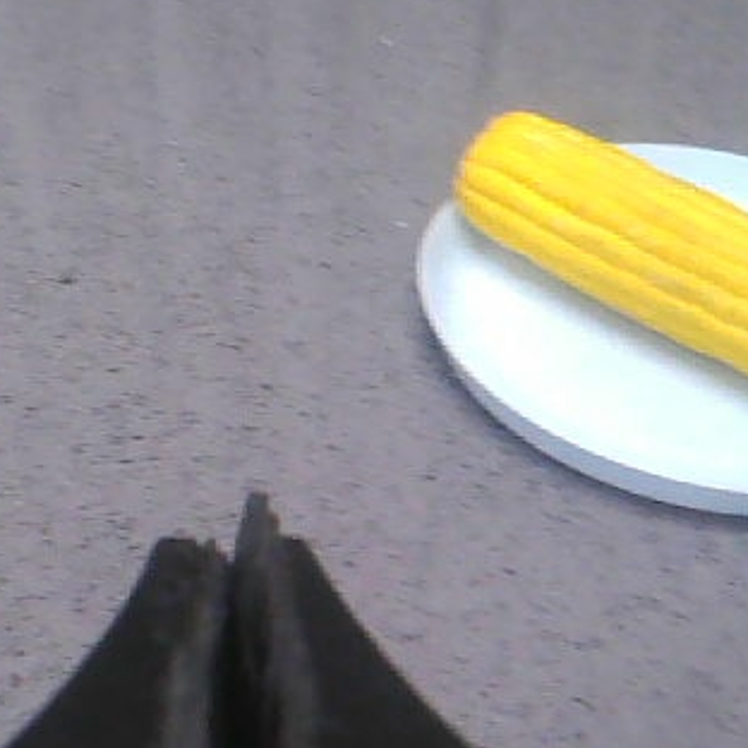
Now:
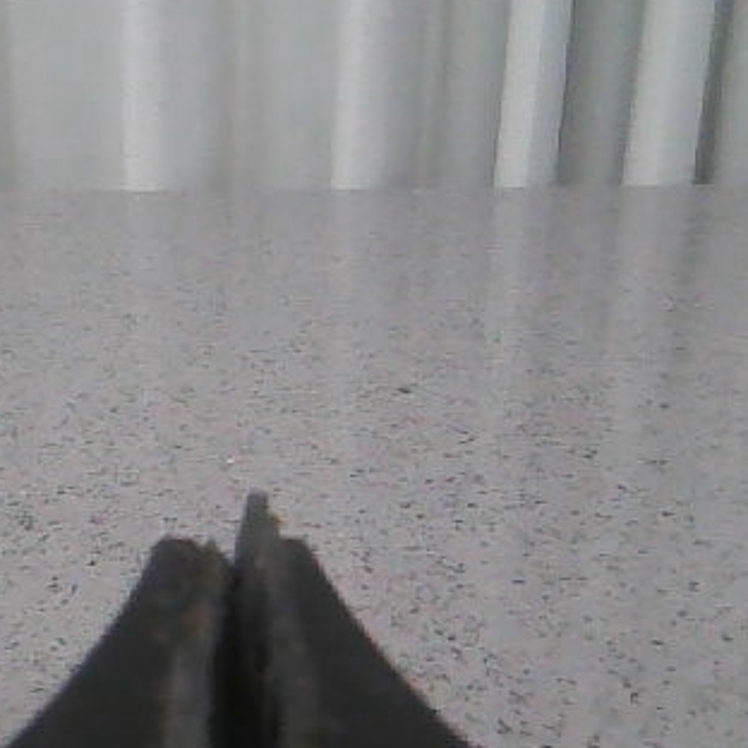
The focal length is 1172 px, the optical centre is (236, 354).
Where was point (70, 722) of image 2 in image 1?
on the gripper
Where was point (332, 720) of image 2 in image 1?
on the gripper
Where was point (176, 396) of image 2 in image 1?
out of view
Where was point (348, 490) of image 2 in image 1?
[16, 441]
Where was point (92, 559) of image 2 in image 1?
out of view
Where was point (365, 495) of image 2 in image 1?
[32, 444]
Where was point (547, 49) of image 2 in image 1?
out of view
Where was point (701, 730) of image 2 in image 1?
hidden
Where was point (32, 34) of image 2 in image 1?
out of view
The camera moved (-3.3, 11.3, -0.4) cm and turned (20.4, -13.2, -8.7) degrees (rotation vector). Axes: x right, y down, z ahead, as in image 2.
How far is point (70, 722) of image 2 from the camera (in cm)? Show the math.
Same point in image 1: it moves with the camera, so can't triangulate
Depth: about 8.2 cm
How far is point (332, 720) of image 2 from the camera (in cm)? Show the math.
Same point in image 1: it moves with the camera, so can't triangulate
Depth: about 8.2 cm
